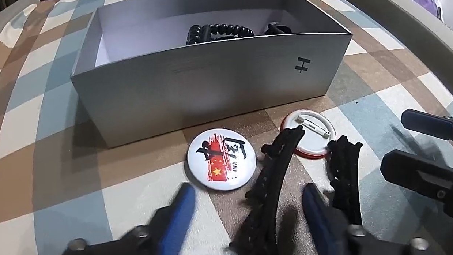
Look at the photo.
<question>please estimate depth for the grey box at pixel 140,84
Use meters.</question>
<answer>0.11 meters from the camera.</answer>
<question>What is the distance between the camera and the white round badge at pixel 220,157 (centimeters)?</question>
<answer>13 centimeters, roughly.</answer>
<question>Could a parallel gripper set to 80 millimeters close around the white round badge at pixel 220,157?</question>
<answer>Yes.</answer>
